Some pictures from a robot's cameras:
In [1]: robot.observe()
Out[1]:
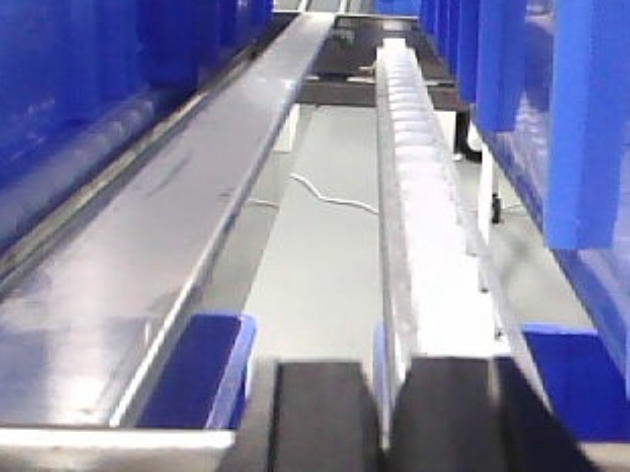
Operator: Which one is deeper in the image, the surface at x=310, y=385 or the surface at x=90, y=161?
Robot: the surface at x=90, y=161
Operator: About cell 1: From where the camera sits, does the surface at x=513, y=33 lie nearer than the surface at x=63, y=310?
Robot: no
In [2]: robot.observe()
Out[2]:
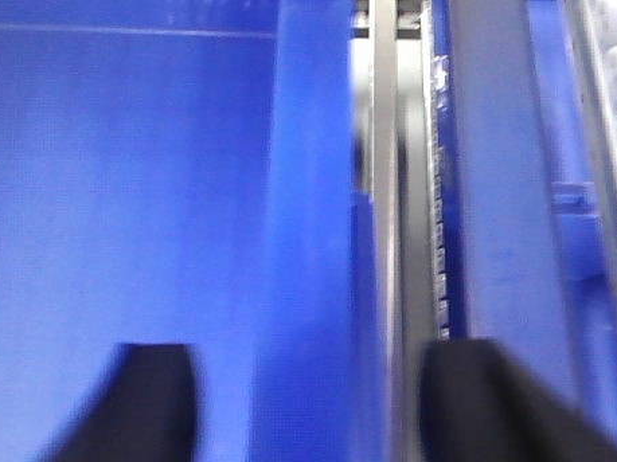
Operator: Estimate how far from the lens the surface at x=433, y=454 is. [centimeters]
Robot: 10.0 centimeters
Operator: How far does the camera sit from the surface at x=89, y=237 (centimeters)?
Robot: 28.9 centimeters
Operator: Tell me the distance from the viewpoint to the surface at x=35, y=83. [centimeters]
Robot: 31.5 centimeters
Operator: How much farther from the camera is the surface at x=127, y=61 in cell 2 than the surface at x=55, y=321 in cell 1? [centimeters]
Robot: 4.9 centimeters
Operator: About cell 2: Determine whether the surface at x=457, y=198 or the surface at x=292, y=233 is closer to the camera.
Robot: the surface at x=292, y=233
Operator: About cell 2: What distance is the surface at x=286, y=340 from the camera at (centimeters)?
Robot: 15.2 centimeters
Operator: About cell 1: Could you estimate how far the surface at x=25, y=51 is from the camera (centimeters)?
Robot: 40.9 centimeters
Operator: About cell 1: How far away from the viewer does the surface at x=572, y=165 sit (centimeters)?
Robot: 28.9 centimeters
